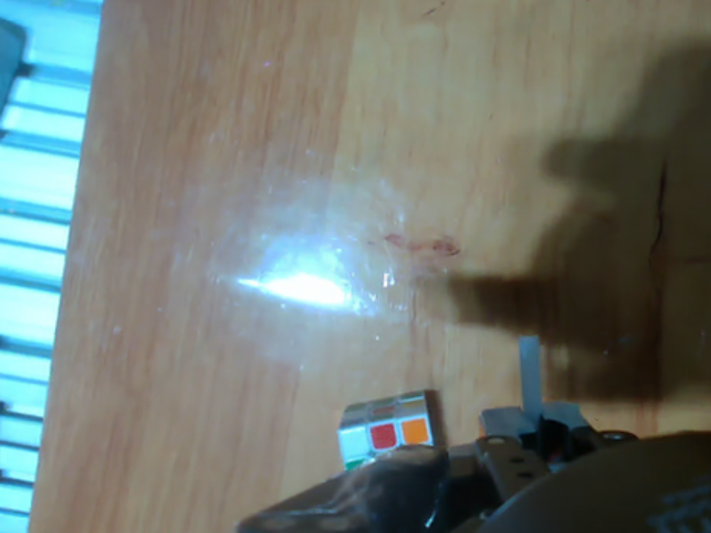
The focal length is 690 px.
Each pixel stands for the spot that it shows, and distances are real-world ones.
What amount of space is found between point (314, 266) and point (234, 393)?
0.334 feet

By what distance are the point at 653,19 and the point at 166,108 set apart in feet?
1.059

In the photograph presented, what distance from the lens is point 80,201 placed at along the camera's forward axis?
476mm

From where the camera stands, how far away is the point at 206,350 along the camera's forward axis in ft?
1.562

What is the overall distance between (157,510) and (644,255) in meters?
0.370

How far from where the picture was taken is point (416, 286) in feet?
1.519

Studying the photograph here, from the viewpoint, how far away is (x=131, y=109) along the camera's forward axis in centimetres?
47.0

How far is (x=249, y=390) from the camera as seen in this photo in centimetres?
47.5

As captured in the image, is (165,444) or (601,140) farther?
(165,444)

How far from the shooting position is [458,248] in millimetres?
459

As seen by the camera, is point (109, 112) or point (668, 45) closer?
point (668, 45)

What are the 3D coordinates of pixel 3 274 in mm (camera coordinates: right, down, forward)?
(-233, 5, 484)

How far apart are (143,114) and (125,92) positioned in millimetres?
18

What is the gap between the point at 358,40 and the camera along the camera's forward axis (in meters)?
0.457

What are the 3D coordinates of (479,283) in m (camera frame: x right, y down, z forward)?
(0.083, 0.011, 0.460)

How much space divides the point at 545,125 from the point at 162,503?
362 millimetres

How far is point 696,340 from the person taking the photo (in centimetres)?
45.1

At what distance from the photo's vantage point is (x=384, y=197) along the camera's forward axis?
461 mm

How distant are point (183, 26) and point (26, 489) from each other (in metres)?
0.328

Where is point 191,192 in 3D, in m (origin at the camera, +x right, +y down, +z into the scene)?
(-0.108, -0.049, 0.471)

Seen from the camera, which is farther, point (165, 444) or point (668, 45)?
point (165, 444)
